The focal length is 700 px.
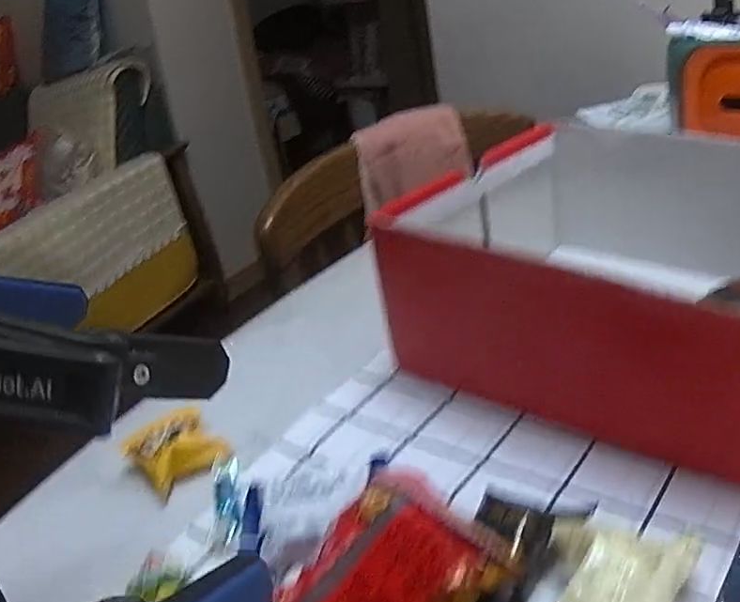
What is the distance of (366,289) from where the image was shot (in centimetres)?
56.9

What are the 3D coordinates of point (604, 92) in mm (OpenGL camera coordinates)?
(400, 381, -1161)

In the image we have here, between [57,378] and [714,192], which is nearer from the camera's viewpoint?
[57,378]

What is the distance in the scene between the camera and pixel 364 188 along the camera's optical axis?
86.1 cm

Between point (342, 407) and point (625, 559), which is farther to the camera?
point (342, 407)

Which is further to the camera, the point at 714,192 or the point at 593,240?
the point at 593,240

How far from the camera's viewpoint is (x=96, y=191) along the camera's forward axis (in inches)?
70.49

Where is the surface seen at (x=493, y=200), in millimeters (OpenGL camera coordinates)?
(84, 70, -477)

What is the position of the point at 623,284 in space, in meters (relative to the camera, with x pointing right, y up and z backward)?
(0.107, 0.009, -0.286)

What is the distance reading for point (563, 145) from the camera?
519mm

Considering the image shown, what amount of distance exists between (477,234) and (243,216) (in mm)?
1946

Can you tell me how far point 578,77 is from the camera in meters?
1.182

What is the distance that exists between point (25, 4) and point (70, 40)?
2.040 ft

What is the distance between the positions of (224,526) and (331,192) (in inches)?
20.63

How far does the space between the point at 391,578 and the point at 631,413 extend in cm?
15.2

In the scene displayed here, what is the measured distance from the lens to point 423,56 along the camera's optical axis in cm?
282.4

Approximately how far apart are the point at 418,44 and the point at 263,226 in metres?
2.313

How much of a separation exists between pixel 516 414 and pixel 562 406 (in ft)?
0.120

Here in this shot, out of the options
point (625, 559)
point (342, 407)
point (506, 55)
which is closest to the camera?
point (625, 559)

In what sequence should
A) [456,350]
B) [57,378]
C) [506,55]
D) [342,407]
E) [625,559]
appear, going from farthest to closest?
[506,55]
[342,407]
[456,350]
[625,559]
[57,378]

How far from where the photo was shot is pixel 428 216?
43.2 centimetres

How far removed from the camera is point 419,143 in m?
0.875

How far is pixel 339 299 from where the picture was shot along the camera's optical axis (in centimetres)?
56.4
